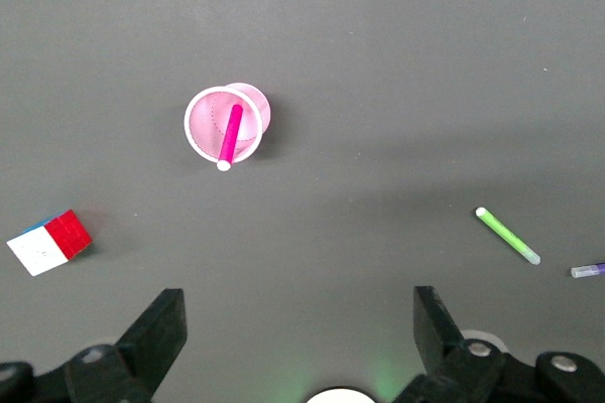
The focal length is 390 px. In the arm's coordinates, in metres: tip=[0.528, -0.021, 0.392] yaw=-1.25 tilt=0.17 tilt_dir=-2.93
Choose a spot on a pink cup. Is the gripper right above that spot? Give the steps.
Pink cup: pixel (207, 115)
Spot straight below the gripper: (323, 138)
Gap right in the image ≈ -0.150 m
Gap up in the image ≈ 0.040 m
Image right, in the arm's axes = (cos(yaw), sin(yaw)) = (cos(-1.25), sin(-1.25)) = (0.315, -0.949)
Image up, in the arm's axes = (-sin(yaw), cos(yaw)) = (0.949, 0.315)
Move = gap right × image right + gap up × image up = -0.150 × (0.315, -0.949) + 0.040 × (0.949, 0.315) = (-0.009, 0.155) m
New position = tip + move = (0.528, -0.021) + (-0.009, 0.155) = (0.519, 0.134) m
Length of the move = √((-0.009)² + 0.155²) = 0.155 m
Lined up (within 0.02 m)? 0.155 ≥ 0.02, so no
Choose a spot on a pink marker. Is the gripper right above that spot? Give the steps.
Pink marker: pixel (225, 160)
Spot straight below the gripper: (323, 138)
Gap right in the image ≈ -0.107 m
Gap up in the image ≈ -0.001 m
Image right, in the arm's axes = (cos(yaw), sin(yaw)) = (cos(-1.25), sin(-1.25)) = (0.315, -0.949)
Image up, in the arm's axes = (-sin(yaw), cos(yaw)) = (0.949, 0.315)
Move = gap right × image right + gap up × image up = -0.107 × (0.315, -0.949) + (-0.001) × (0.949, 0.315) = (-0.035, 0.101) m
New position = tip + move = (0.528, -0.021) + (-0.035, 0.101) = (0.493, 0.080) m
Length of the move = √((-0.035)² + 0.101²) = 0.107 m
Lined up (within 0.02 m)? 0.107 ≥ 0.02, so no
